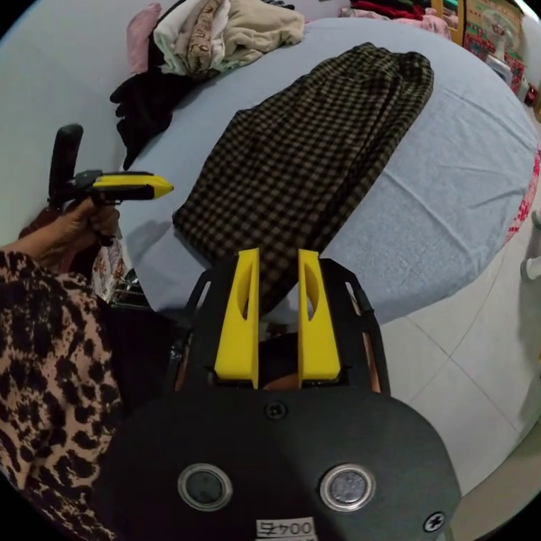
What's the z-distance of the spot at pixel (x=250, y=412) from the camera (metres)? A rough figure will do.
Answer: ~0.05m
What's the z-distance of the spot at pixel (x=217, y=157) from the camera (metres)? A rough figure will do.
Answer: ~0.30m
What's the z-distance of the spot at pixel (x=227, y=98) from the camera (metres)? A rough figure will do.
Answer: ~0.40m
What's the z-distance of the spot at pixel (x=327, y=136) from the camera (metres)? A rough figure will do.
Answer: ~0.24m
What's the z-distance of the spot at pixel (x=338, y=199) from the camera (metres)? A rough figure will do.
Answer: ~0.21m
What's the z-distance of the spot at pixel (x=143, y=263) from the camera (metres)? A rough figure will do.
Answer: ~0.35m
